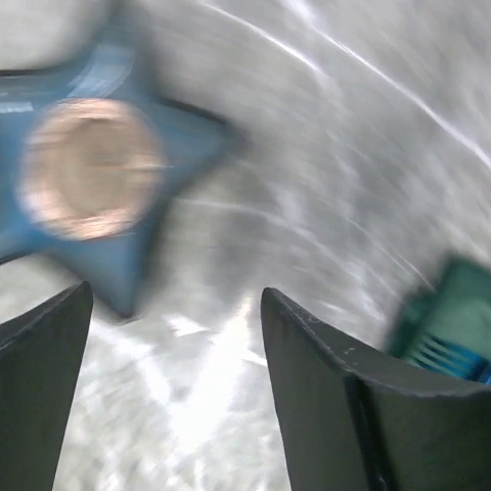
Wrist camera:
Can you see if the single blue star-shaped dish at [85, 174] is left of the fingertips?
Yes.
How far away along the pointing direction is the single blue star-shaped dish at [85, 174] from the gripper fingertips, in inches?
The single blue star-shaped dish at [85, 174] is 6.0 inches ahead.
